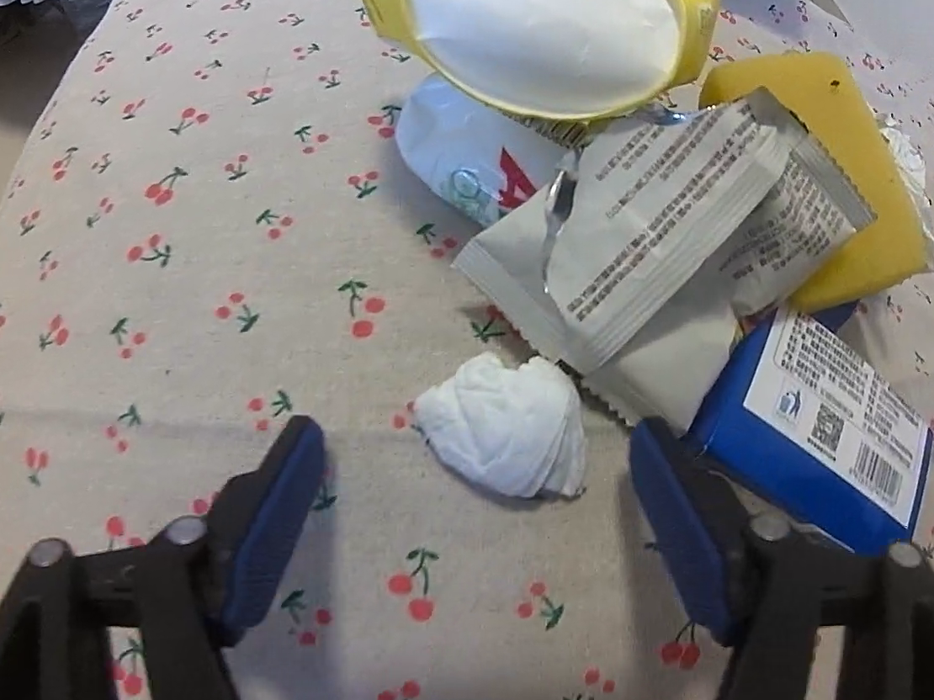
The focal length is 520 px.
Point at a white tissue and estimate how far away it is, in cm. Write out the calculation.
Position in the image: (507, 426)
Opposite edges: (417, 425), (582, 425)
Span in pixels = 582 - 417 = 165 px
Actual span ≈ 4.1 cm
Depth = focal length × actual span / span in pixels = 520 × 4.1 / 165 = 12.9 cm
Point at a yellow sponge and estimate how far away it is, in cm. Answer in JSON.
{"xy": [816, 85], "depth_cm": 13.7}
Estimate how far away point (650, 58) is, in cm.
12.2
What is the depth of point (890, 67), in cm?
31.9
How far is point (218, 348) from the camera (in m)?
0.135
